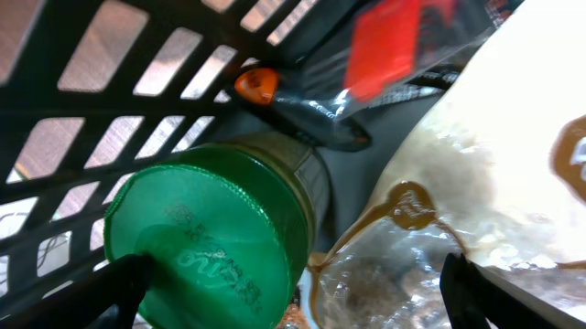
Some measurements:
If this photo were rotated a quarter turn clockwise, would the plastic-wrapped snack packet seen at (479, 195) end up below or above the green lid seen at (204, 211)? below
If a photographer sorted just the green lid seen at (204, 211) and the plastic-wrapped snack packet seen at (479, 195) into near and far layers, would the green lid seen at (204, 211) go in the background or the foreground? the foreground
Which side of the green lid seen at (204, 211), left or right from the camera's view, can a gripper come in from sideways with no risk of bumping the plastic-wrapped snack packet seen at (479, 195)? left
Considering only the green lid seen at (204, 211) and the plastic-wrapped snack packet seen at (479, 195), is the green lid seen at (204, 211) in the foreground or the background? the foreground
